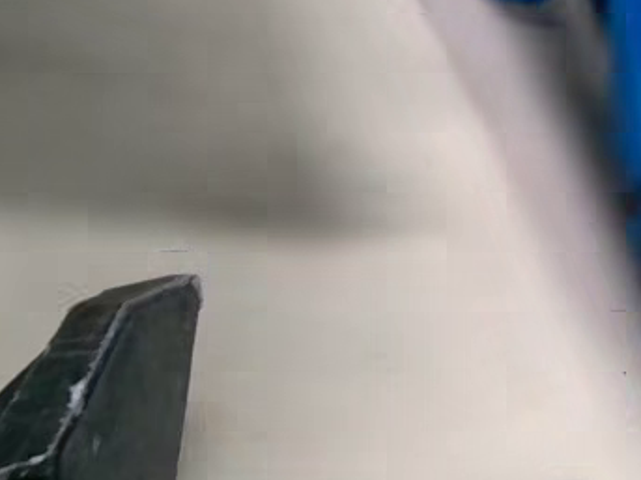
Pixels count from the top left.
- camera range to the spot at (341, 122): 20.0 cm
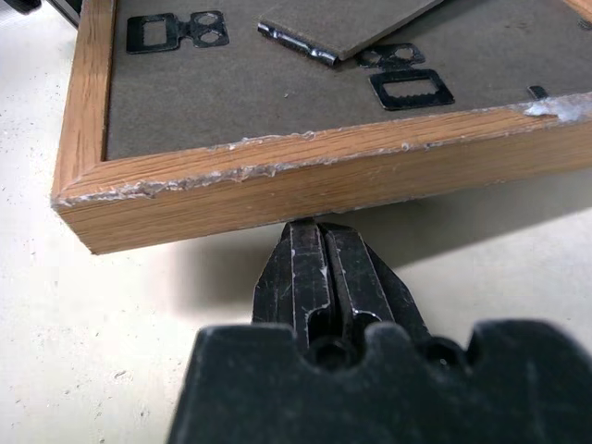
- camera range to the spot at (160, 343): 11.4 cm
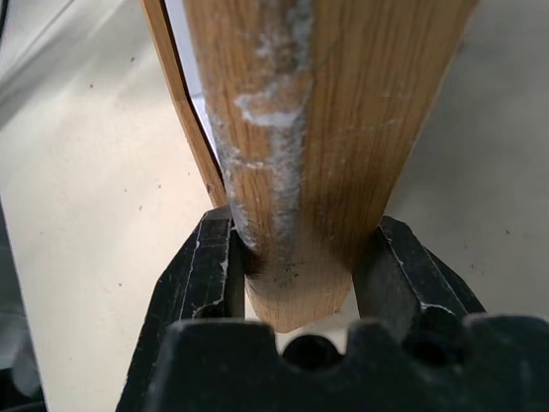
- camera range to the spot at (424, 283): 7.0 cm
